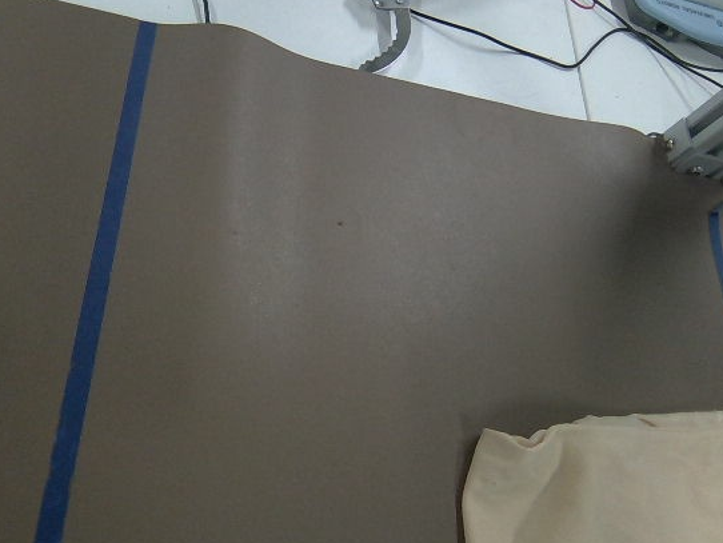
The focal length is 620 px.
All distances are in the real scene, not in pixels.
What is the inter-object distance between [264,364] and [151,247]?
0.08m

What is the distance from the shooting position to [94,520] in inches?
9.84

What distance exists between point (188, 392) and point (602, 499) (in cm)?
21.5

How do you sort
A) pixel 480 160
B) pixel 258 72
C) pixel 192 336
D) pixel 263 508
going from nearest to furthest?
1. pixel 263 508
2. pixel 192 336
3. pixel 258 72
4. pixel 480 160

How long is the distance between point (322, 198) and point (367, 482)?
15.5 centimetres

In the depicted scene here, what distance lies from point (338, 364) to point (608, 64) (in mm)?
521

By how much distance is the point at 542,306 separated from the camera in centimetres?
37.2

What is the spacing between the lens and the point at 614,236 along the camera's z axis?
16.31 inches

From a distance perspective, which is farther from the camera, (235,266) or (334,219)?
(334,219)

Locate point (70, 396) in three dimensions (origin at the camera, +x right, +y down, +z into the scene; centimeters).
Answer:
(-12.7, 5.5, 26.7)

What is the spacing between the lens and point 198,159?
33.6 cm

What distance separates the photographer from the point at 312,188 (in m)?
0.35

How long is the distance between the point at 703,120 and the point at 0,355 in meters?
0.45

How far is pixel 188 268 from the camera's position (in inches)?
12.16

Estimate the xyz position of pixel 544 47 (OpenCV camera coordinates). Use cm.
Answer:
(18.9, -23.1, 64.6)

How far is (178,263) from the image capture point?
30.8 cm

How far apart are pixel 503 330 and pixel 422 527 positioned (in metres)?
0.12

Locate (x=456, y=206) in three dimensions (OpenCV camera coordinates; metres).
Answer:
(0.058, -0.040, 0.382)

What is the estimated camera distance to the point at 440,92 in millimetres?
417

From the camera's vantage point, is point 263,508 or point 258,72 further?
point 258,72

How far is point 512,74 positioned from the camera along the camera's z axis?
61.3cm

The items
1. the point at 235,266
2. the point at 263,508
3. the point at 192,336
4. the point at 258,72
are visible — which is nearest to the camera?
the point at 263,508

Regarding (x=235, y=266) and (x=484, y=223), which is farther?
(x=484, y=223)
